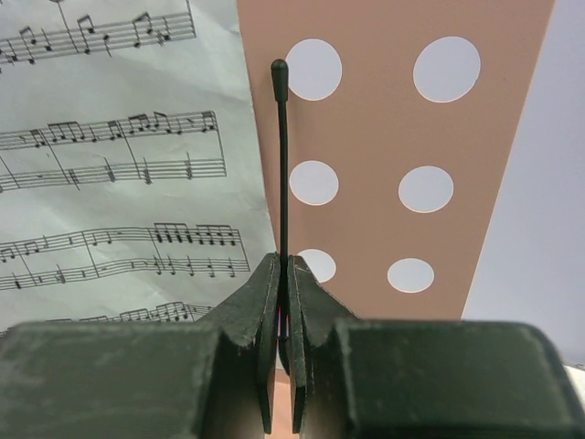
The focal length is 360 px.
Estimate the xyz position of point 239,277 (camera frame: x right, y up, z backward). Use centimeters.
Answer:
(-2.5, -2.9, -17.5)

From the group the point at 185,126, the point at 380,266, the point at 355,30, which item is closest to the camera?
the point at 355,30

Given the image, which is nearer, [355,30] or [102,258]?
[355,30]

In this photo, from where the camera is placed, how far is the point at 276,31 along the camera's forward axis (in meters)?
0.119

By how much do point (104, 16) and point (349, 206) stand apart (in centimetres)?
11.2

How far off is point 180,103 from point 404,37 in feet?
0.265

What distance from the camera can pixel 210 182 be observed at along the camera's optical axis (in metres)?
0.147

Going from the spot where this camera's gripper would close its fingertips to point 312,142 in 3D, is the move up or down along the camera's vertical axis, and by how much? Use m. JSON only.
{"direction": "up", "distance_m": 0.048}

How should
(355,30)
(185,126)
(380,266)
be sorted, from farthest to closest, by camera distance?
1. (380,266)
2. (185,126)
3. (355,30)

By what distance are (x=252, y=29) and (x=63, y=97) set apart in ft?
0.260

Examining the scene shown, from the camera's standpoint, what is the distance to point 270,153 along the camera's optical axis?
0.139 m

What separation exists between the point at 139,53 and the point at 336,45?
69 millimetres

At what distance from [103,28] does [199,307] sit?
0.434 feet

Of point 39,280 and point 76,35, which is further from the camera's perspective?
point 39,280

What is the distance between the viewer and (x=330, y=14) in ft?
0.375

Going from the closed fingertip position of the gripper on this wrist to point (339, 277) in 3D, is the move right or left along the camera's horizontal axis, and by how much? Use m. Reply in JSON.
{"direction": "right", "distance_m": 0.026}

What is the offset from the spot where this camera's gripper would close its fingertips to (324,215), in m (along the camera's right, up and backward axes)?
(0.017, 0.020, -0.005)

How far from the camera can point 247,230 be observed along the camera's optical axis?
0.519 feet

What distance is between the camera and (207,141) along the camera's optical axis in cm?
14.0

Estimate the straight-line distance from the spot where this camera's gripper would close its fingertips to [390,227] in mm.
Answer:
47

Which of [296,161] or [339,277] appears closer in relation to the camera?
[296,161]

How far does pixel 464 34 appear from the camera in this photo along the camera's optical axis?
0.361ft

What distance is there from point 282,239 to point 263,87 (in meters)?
0.055

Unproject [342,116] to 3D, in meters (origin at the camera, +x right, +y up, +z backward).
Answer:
(0.019, 0.037, -0.131)

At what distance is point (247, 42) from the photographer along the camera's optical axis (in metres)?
0.120

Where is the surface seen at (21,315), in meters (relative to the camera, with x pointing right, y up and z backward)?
(-0.149, -0.054, -0.197)

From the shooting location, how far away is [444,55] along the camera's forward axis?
0.114m
